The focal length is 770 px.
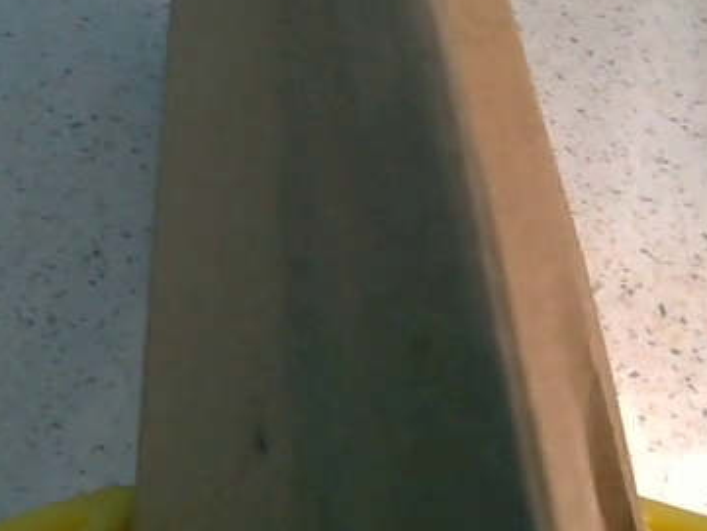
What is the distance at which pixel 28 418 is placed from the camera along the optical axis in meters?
0.240

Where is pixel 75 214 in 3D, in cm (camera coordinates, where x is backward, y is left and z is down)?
(-27.8, 10.2, -1.9)

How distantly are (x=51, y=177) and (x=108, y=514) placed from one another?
22.7 cm

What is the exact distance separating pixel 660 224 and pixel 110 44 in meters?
0.248

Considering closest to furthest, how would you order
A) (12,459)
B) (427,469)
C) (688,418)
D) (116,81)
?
(427,469) < (12,459) < (688,418) < (116,81)

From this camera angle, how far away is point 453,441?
0.063 meters

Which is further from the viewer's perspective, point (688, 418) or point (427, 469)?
point (688, 418)

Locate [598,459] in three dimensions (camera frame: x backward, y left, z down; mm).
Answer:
(-69, -22, 17)

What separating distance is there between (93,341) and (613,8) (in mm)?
307

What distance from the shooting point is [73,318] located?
25.9 centimetres

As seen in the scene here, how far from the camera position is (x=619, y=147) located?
0.346 m

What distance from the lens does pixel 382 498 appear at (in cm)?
6.3

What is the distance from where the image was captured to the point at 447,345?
0.218ft

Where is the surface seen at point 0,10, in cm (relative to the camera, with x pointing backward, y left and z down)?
(-31.8, 14.9, -10.8)

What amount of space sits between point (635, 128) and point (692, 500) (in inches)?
6.69

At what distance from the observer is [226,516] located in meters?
0.073

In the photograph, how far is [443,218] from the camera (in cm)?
7.1

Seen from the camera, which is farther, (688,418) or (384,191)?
(688,418)

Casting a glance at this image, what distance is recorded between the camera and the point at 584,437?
0.068 meters

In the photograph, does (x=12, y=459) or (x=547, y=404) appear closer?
(x=547, y=404)

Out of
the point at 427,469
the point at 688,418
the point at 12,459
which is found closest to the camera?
the point at 427,469

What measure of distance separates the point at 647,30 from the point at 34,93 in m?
0.298
